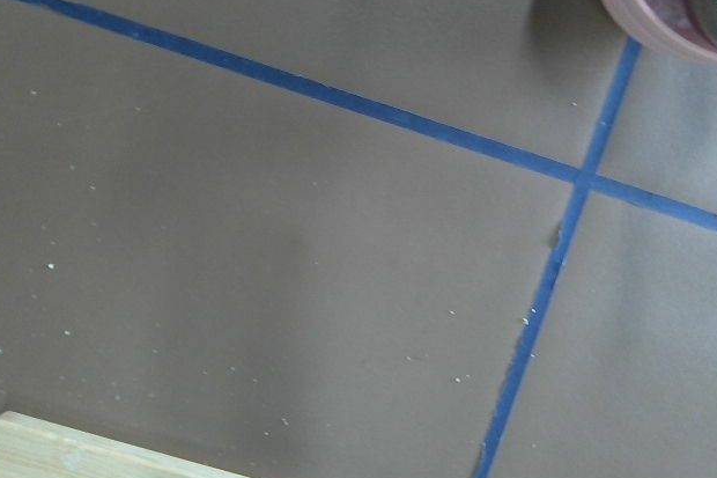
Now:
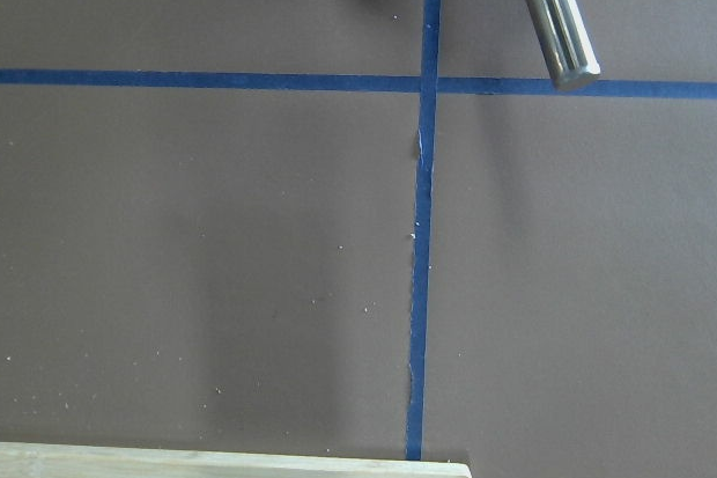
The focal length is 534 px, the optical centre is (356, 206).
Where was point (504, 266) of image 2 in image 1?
[602, 373]
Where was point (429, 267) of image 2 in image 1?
[531, 356]
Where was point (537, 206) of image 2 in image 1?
[649, 325]
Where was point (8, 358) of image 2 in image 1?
[66, 332]
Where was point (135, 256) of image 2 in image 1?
[238, 264]
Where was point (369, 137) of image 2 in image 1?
[512, 213]
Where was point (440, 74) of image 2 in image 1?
[598, 172]
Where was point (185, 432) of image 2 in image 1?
[238, 454]
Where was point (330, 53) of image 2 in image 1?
[498, 119]
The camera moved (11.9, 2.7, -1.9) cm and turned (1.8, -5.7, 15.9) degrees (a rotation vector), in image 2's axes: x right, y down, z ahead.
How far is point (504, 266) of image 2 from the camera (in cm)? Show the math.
Same point in image 1: (602, 373)
Lens distortion: small
Without the rotation = (602, 373) rotated by (-1.8, 5.7, -15.9) degrees = (714, 315)
Parallax in x = 714 - 504 = 210 px
Pixels from centre = 714 - 356 = 358 px
Depth = (focal length * move right - pixels from centre * move ahead) / parallax = (534 * 11.9 - 358 * (-1.9)) / 210 = (6354.6 - (-680.2)) / 210 = 7034.8 / 210 = 33.5 cm
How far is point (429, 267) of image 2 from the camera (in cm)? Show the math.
Same point in image 1: (531, 356)
Lens distortion: small
Without the rotation = (531, 356) rotated by (-1.8, 5.7, -15.9) degrees = (632, 317)
Parallax in x = 632 - 429 = 203 px
Pixels from centre = 632 - 356 = 276 px
Depth = (focal length * move right - pixels from centre * move ahead) / parallax = (534 * 11.9 - 276 * (-1.9)) / 203 = (6354.6 - (-524.4)) / 203 = 6879 / 203 = 33.9 cm
